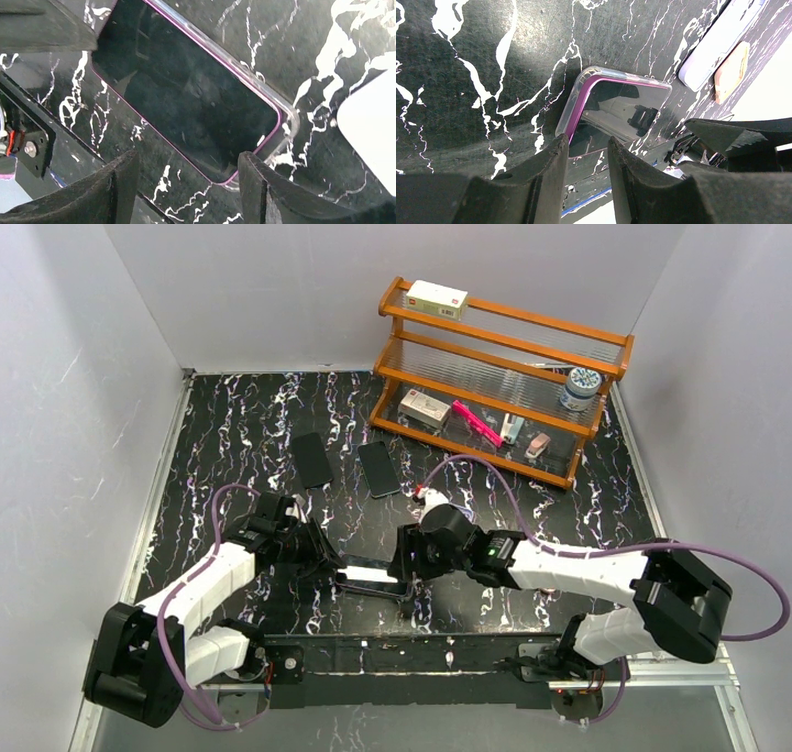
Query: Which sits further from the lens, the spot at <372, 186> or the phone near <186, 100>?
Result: The phone near <186, 100>
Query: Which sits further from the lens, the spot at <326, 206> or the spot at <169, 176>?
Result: The spot at <169, 176>
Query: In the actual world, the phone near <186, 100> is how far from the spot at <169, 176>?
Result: 3.1 inches
